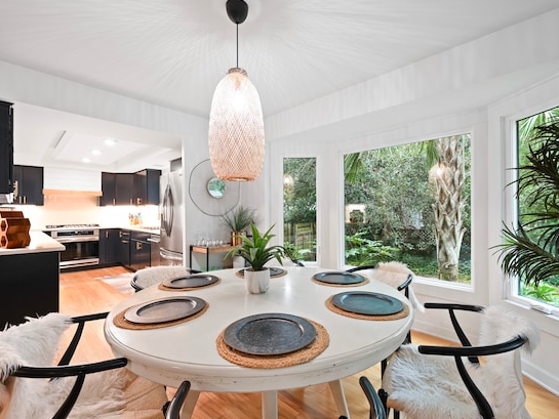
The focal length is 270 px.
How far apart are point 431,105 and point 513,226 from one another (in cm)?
123

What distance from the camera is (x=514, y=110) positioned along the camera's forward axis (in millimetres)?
2068

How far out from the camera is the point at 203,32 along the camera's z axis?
1.83 metres

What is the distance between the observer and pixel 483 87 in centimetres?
198

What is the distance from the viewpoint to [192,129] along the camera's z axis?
3.48m

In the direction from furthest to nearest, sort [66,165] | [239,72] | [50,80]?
[66,165], [50,80], [239,72]

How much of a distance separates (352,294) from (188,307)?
84 centimetres

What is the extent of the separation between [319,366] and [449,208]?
8.11 ft

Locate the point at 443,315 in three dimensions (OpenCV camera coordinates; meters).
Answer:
(1.60, 1.03, 2.58)

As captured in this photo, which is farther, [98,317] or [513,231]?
[513,231]

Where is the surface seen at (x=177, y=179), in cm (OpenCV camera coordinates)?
(-138, -41, 378)

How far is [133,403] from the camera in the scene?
1.14 m

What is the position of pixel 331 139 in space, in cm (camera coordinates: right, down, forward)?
(68, -90, 347)

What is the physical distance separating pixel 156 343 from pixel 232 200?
2.90 m

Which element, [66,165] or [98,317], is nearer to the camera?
[98,317]

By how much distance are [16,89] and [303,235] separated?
124 inches

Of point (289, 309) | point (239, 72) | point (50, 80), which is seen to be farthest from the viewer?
point (50, 80)

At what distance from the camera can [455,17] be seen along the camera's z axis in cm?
168

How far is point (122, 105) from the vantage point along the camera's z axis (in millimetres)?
2917

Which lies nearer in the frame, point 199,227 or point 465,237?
point 465,237

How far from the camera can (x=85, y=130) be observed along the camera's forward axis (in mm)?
3131

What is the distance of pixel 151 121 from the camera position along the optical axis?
314cm

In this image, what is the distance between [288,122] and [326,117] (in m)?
0.57
